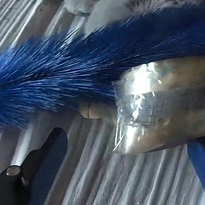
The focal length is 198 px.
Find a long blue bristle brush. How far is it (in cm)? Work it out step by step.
Position in the image: (68, 65)
Edges: (89, 34), (107, 100)
Size in the image = sqrt((107 - 89)**2 + (100 - 34)**2) = 68 px
True size ~ 4.1 cm
Distance from the camera = focal length * true size / size in the image = 198 * 4.1 / 68 = 11.9 cm
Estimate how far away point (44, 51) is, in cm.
11.3
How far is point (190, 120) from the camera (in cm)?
9.8
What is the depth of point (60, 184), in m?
0.12
